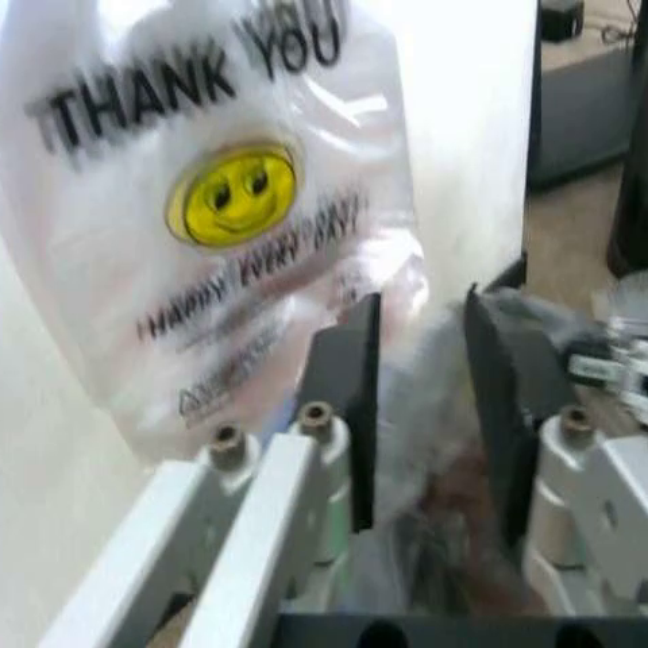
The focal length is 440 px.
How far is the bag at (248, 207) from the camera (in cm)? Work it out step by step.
Physical size ≈ 34.2 cm
Edge pixels: (6, 239), (410, 187)
Size in pixels = sqrt((410 - 6)^2 + (239 - 187)^2) = 407 px
Distance = focal length * physical size / size in pixels = 440 * 34.2 / 407 = 37.0 cm
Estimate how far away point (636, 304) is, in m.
0.73
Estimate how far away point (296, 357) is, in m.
0.48
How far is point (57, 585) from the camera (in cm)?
45.1
